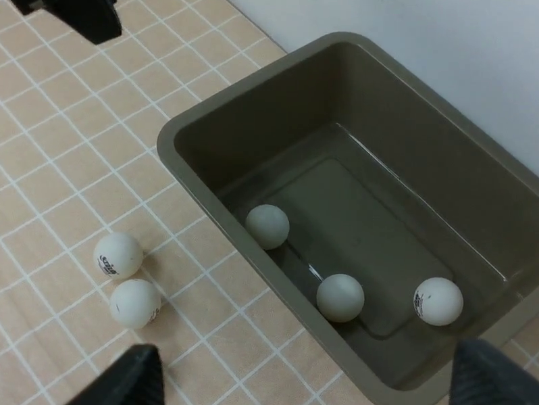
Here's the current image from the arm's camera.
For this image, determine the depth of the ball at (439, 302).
roughly 0.492 meters
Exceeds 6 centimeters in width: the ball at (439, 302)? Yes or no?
no
